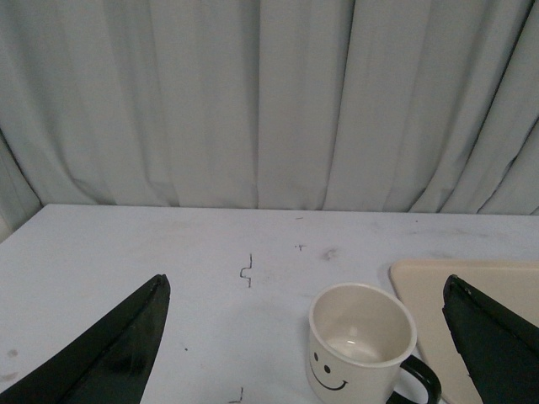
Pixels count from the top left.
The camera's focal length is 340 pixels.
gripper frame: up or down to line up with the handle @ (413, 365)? Down.
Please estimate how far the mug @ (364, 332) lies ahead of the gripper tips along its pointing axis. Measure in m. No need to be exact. 0.18 m.
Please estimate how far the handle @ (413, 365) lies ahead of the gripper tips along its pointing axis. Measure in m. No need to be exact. 0.10 m.
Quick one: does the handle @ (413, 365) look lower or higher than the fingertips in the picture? Lower.
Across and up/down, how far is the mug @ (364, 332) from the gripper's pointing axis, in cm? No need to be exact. 10 cm right; 24 cm down.
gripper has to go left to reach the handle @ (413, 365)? No.
